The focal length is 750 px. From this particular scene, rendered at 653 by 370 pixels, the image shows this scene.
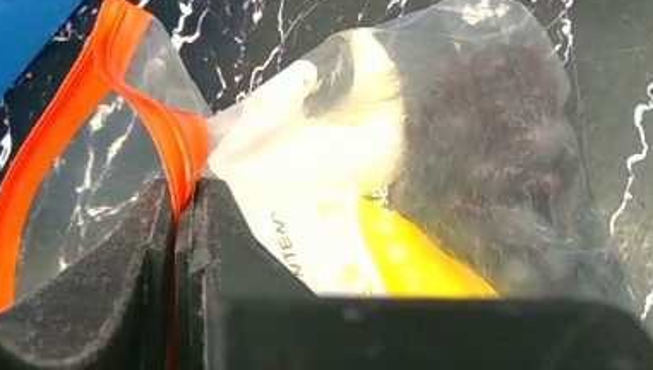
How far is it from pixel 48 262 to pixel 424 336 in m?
0.484

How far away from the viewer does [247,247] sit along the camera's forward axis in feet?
0.352

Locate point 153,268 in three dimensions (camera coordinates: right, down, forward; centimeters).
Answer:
(-2.5, 1.2, 10.8)

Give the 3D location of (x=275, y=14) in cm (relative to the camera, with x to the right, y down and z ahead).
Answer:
(-3.2, -10.5, 45.3)

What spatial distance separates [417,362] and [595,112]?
35.8 cm

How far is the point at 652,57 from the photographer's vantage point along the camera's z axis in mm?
365

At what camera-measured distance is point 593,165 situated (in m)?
0.364

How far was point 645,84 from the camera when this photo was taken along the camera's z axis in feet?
1.193

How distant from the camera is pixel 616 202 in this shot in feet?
1.172

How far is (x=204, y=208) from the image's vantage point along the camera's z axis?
126 mm

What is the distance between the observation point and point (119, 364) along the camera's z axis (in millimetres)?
71

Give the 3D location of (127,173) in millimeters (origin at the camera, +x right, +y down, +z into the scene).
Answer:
(-129, -7, 469)

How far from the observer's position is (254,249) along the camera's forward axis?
0.350 feet

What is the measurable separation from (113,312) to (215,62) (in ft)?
1.296

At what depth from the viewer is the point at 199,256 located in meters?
0.100
